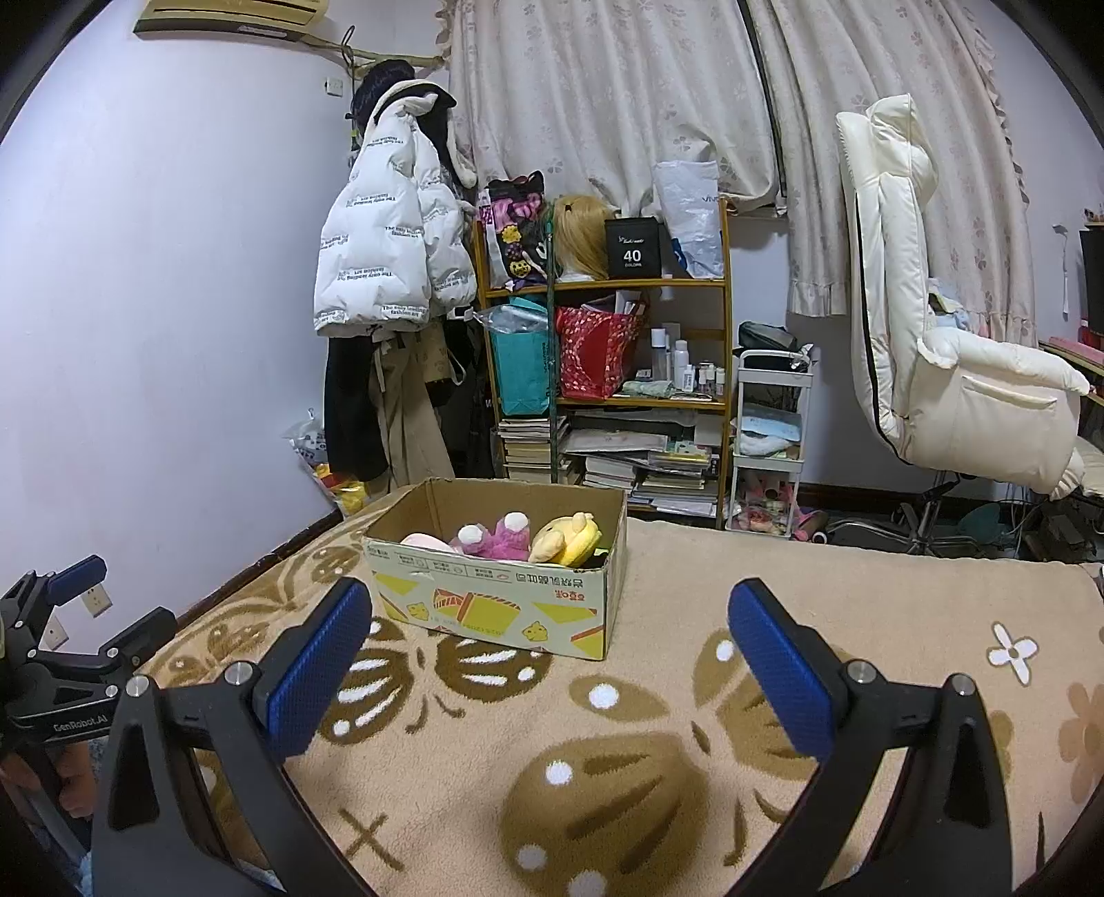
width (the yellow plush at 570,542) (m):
0.051
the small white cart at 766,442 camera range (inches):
39.6
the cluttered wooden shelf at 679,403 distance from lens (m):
1.096
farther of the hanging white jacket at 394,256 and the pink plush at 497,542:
hanging white jacket
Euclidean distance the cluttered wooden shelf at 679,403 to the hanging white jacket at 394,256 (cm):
81.8
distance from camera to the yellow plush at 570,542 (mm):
346
